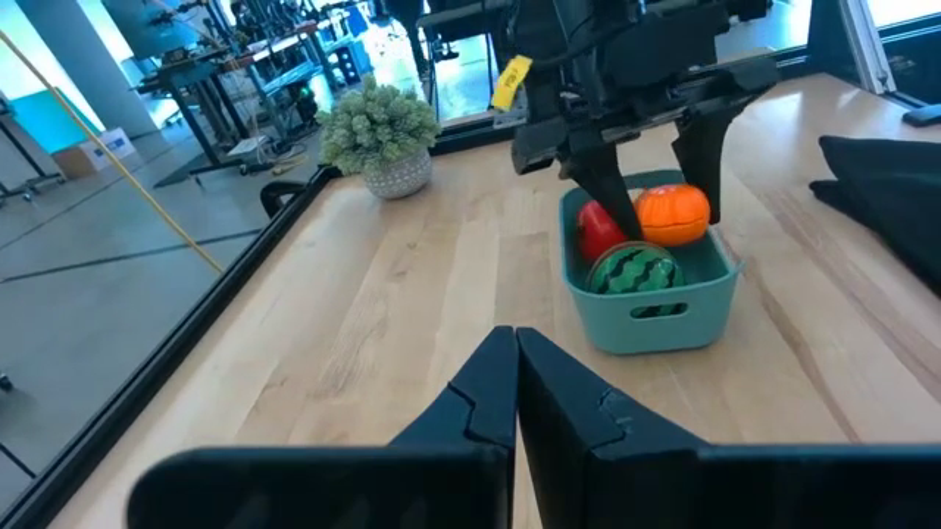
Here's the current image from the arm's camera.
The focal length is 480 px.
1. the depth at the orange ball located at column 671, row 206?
31.5 centimeters or so.
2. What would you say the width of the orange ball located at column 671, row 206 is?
roughly 4.5 centimeters
